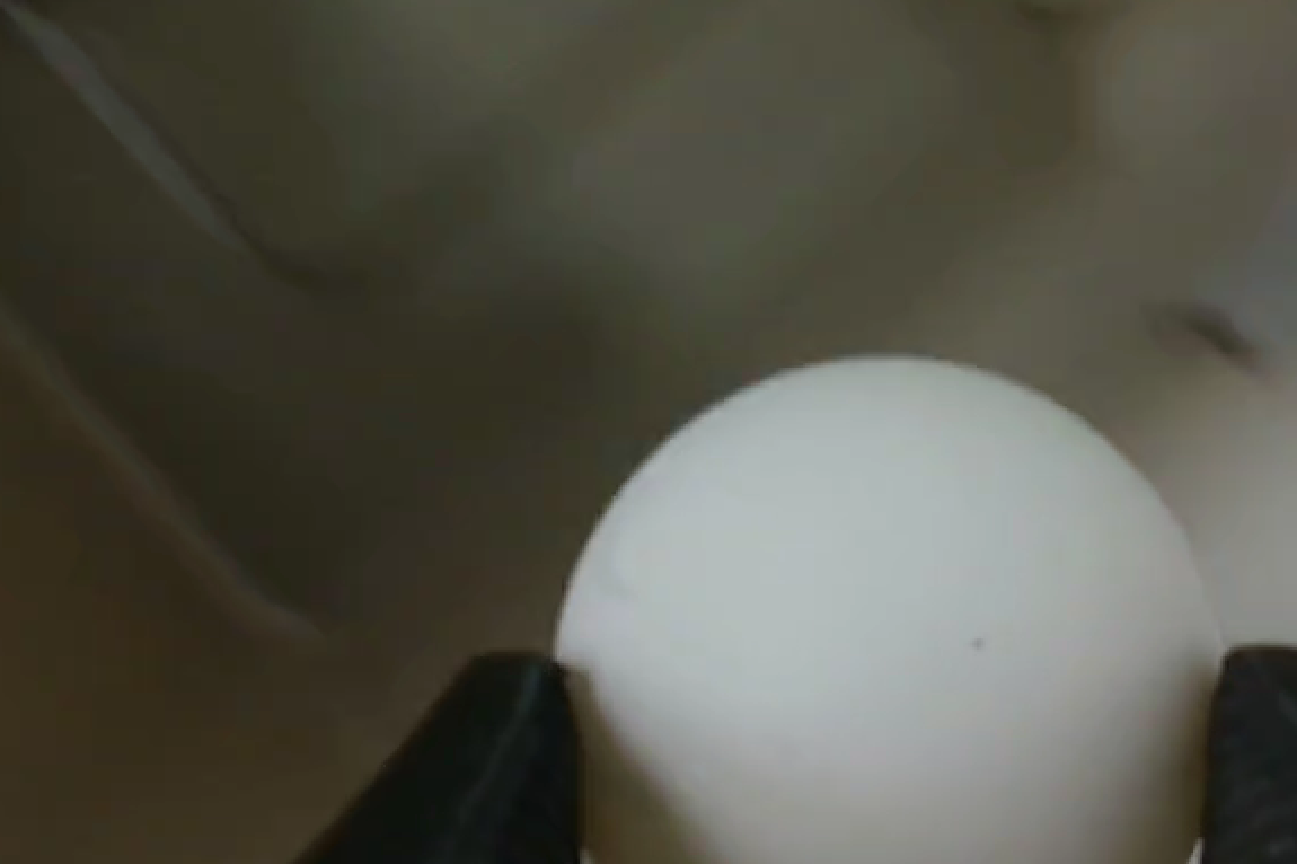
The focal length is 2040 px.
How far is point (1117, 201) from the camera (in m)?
0.201
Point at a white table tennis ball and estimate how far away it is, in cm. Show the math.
Pixel: (883, 628)
Edge pixels: (586, 747), (1219, 650)
Size in pixels = sqrt((1219 - 586)**2 + (747 - 650)**2) = 640 px
Real size ~ 3.5 cm
Depth = focal length * real size / size in pixels = 2040 * 3.5 / 640 = 11.2 cm
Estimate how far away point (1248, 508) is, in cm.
26.6
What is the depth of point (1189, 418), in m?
0.265
